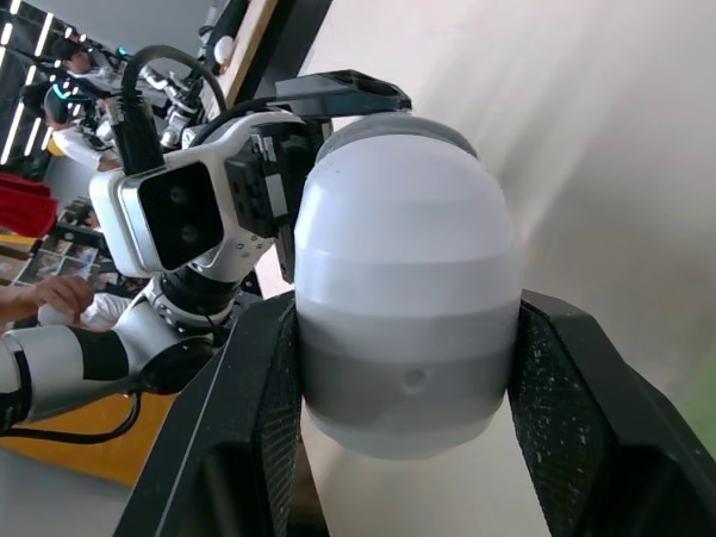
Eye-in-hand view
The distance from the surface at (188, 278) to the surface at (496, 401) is 11.5 in.
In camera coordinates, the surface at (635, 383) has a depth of 2.5 in.
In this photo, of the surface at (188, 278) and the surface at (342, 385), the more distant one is the surface at (188, 278).
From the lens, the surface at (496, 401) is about 3.4 in away.
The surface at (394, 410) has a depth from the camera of 3.2 in.
